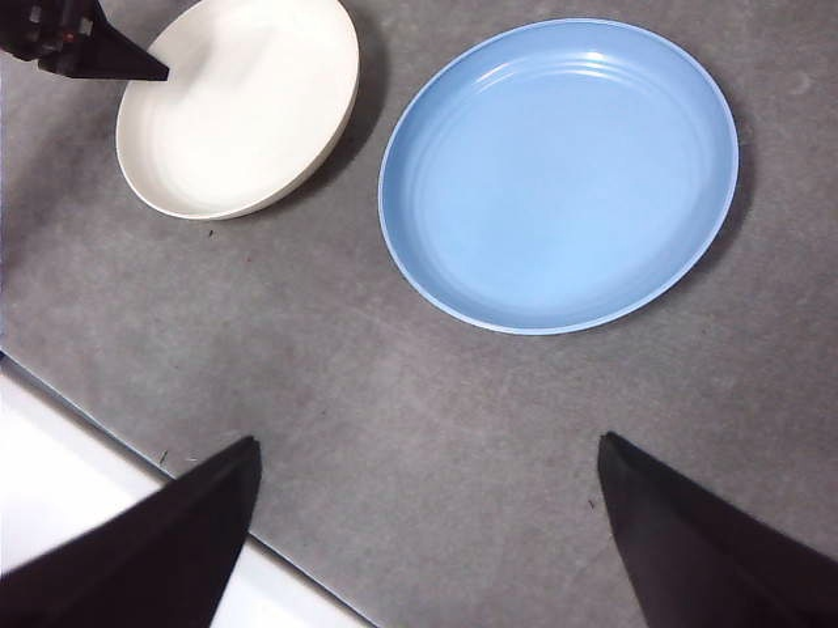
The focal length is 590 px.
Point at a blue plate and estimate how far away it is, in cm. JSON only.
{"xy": [557, 182], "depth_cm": 35.3}
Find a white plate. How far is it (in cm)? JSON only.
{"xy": [216, 140], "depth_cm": 44.2}
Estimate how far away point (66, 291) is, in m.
0.455
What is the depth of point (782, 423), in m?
0.282
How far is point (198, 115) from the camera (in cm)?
45.4
